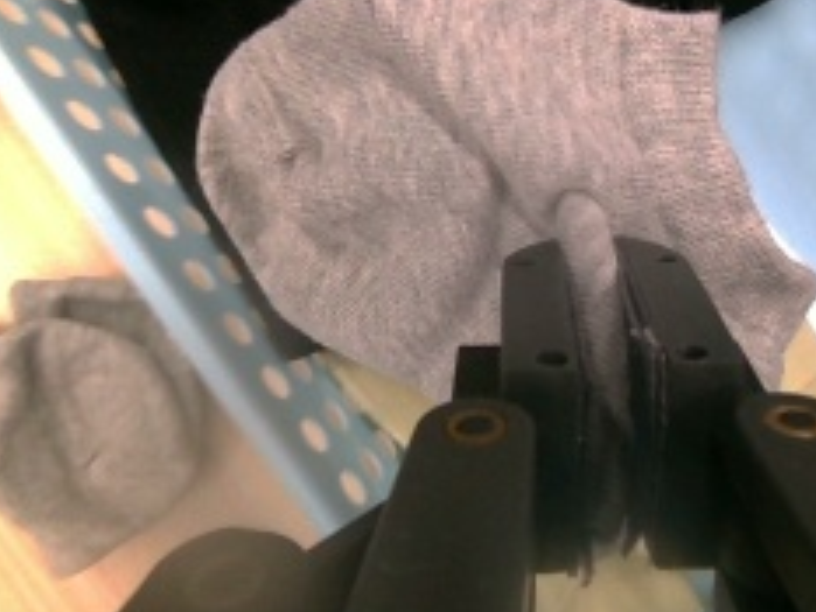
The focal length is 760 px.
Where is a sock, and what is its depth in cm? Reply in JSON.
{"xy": [464, 113], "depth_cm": 14.1}
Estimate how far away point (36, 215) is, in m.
0.244
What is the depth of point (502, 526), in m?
0.058
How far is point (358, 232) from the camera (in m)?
0.159
